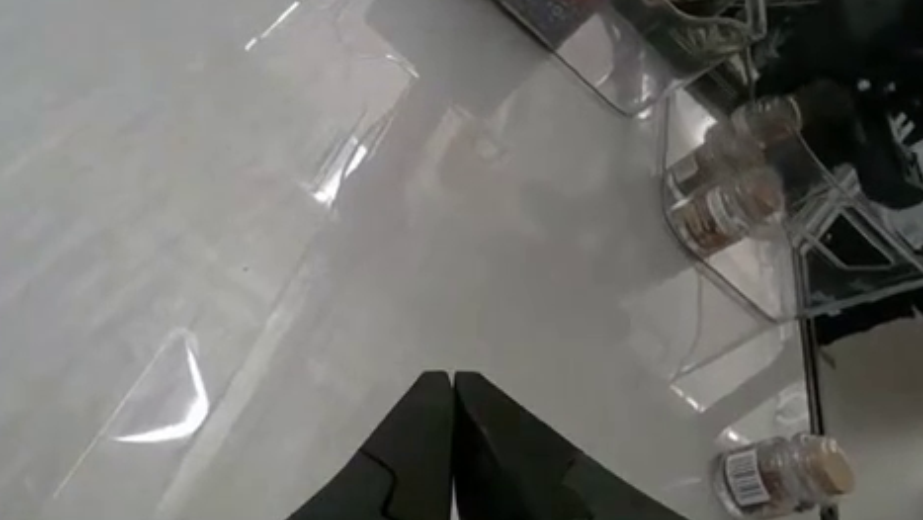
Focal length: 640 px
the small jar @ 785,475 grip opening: 3.9 centimeters
